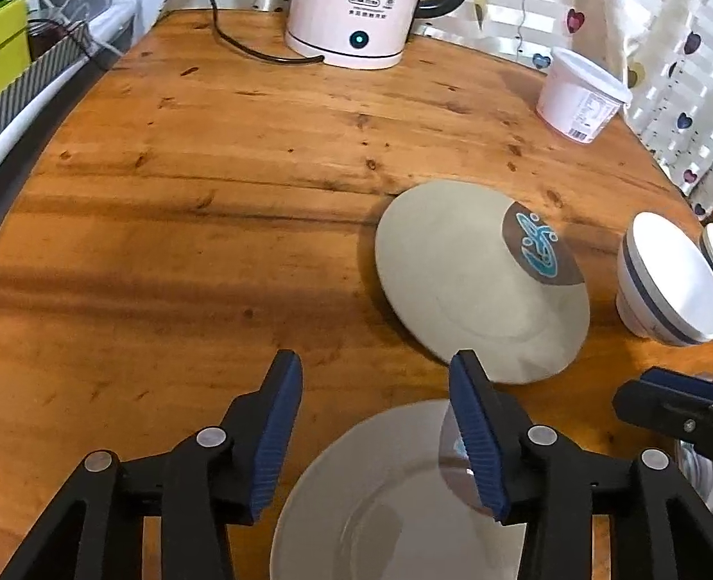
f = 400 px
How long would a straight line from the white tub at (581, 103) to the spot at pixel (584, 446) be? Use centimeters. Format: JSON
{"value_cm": 37.3}
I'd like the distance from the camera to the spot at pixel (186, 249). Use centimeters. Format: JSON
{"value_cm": 21.6}
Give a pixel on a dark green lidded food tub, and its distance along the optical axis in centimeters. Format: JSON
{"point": null, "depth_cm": null}
